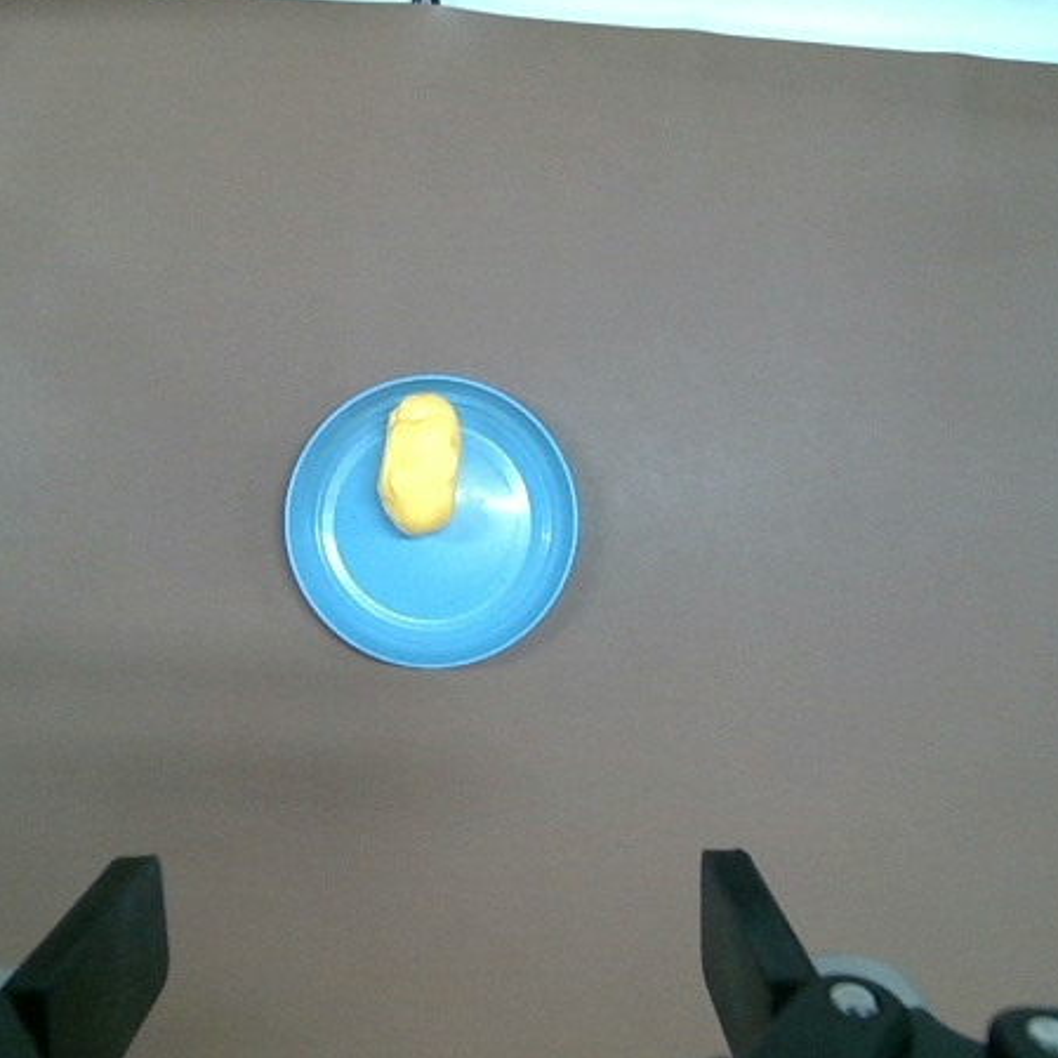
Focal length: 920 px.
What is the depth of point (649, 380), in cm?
64.4
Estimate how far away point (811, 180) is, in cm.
65.0
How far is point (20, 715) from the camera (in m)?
0.630
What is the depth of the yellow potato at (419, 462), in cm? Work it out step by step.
Real span: about 9.1 cm
Edge pixels: (411, 534), (428, 393)
Span in the image = sqrt((428 - 411)^2 + (534 - 393)^2) = 142 px
Depth = focal length * real span / span in the image = 920 * 9.1 / 142 = 59.0 cm
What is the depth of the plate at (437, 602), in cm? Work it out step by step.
Real span: about 19.8 cm
Edge pixels: (431, 375), (431, 668)
Span in the image = 668 - 375 = 293 px
Depth = focal length * real span / span in the image = 920 * 19.8 / 293 = 62.2 cm
